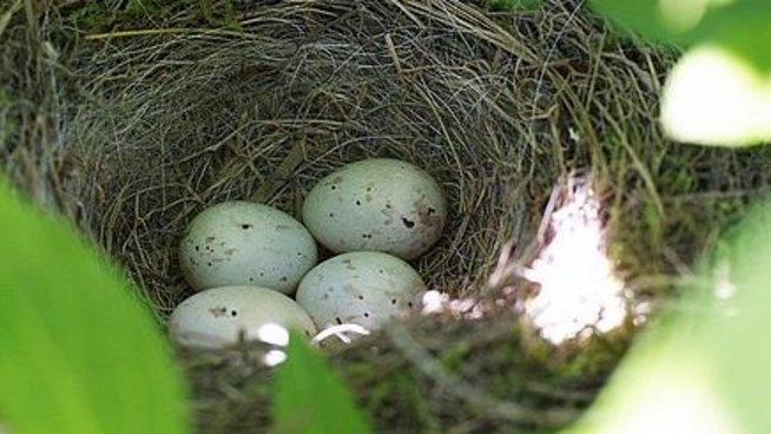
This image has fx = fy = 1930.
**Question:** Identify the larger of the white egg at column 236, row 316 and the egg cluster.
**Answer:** the egg cluster

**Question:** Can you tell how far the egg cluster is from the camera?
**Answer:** 302 millimetres

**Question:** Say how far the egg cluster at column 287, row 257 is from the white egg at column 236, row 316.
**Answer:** 34 millimetres

